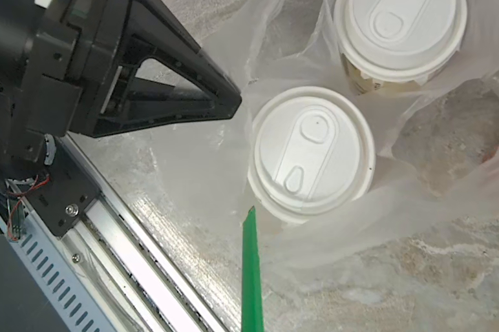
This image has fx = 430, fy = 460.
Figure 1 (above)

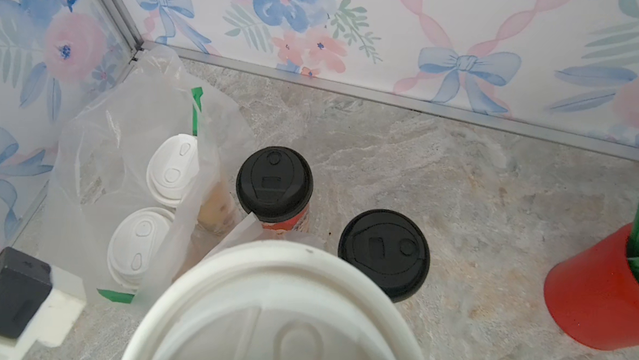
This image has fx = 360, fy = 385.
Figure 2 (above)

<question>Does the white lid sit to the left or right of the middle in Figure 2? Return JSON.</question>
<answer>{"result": "left"}</answer>
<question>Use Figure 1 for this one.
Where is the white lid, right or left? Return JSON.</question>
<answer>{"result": "right"}</answer>
